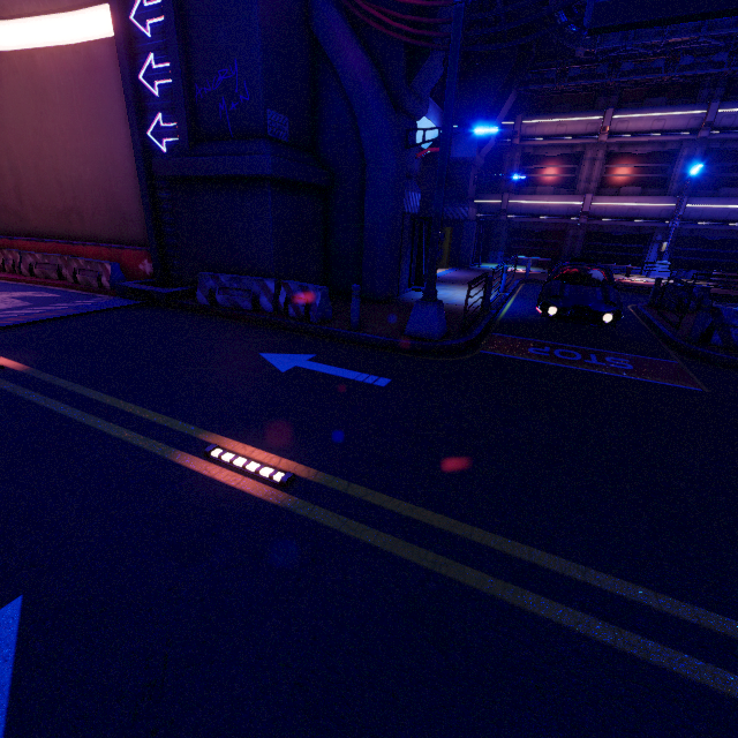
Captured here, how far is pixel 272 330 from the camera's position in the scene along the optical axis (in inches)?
371

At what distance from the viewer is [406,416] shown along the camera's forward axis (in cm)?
552

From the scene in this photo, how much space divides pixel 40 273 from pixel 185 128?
8.48 m

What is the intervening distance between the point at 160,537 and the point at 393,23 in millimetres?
12223

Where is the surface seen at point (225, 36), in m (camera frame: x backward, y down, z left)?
(-9.58, -8.64, 3.73)

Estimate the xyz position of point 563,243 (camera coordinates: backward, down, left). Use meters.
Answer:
(-26.00, -8.82, -13.69)

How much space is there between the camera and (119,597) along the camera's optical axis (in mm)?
2748

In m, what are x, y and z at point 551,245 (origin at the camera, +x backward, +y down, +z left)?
(-26.42, -8.88, -13.09)

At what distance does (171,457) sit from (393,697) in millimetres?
3392

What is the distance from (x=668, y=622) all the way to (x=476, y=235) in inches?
994

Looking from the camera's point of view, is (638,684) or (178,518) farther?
(178,518)

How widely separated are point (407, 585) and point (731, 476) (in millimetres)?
4405

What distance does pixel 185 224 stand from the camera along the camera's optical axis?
11648 millimetres

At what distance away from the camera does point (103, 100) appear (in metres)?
12.6

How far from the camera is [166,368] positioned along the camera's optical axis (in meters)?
6.82

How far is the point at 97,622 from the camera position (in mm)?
2580

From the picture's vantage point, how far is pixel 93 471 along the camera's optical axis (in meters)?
4.06

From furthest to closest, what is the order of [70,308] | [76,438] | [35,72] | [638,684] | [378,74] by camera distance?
1. [35,72]
2. [378,74]
3. [70,308]
4. [76,438]
5. [638,684]

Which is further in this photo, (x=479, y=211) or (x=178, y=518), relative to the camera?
(x=479, y=211)

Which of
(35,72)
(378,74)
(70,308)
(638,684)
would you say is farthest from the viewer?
(35,72)

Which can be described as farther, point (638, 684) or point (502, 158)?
point (502, 158)

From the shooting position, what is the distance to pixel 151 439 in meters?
4.66

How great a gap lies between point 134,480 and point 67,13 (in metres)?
17.0
